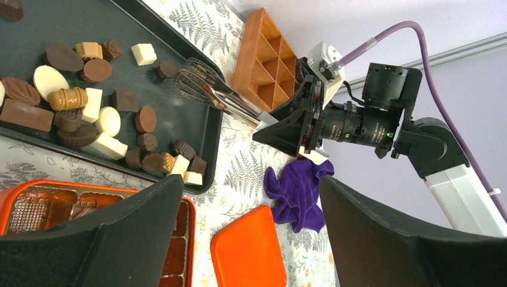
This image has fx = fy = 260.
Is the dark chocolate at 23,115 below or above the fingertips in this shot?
In the shot, the dark chocolate at 23,115 is above the fingertips.

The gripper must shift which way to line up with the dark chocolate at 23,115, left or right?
Left for the dark chocolate at 23,115.

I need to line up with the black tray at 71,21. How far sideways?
It's 8.4 inches to the left.

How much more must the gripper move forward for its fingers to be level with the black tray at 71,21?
Still 8.7 inches.

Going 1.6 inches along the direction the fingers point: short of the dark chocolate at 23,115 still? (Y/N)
Y

